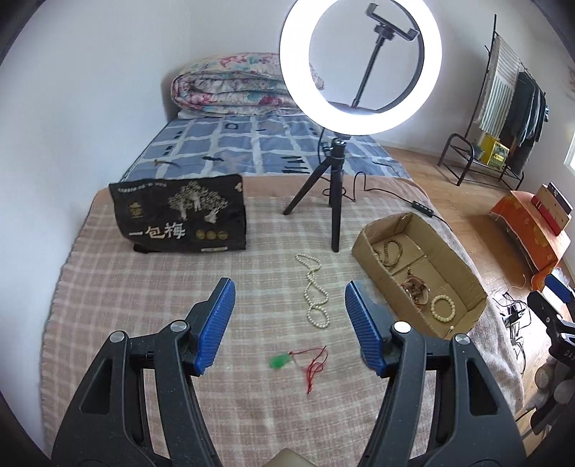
<question>Looking at this photo, what's the depth of the surface at (283, 101)?</question>
<answer>0.978 m</answer>
<question>Looking at this photo, what's the depth of the surface at (330, 285)?</question>
<answer>0.356 m</answer>
<question>Looking at this photo, what's the depth of the surface at (204, 234)?</question>
<answer>0.350 m</answer>
<question>Looking at this photo, what's the depth of the surface at (232, 332)?</question>
<answer>0.284 m</answer>
<question>Looking at this photo, what's the depth of the surface at (248, 234)?</question>
<answer>0.421 m</answer>
<question>Looking at this photo, what's the depth of the surface at (292, 147)?</question>
<answer>0.759 m</answer>
